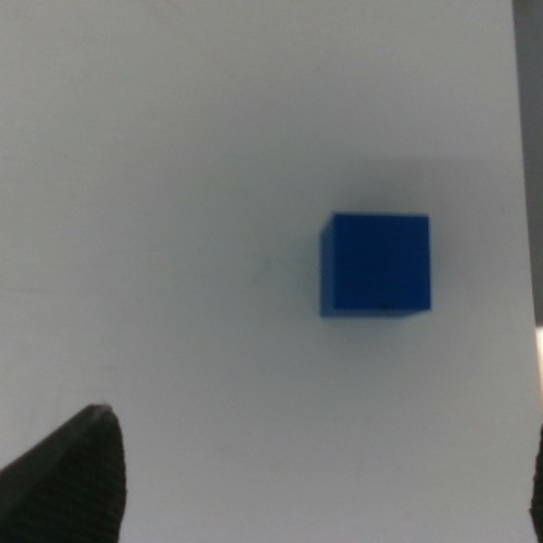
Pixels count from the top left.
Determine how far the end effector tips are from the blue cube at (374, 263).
Around 22.0 centimetres, I'd say.
